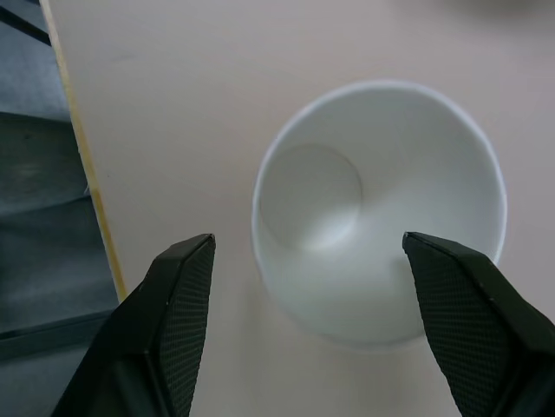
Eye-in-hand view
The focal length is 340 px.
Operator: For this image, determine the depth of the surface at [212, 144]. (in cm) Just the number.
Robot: 17.1
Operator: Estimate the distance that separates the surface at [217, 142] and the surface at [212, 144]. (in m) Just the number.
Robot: 0.002
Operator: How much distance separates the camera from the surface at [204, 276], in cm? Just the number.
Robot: 9.3
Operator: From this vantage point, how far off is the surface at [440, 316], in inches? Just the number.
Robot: 3.2
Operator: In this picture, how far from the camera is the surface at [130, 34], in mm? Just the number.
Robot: 160
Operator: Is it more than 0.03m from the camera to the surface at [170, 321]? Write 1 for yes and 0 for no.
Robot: 1
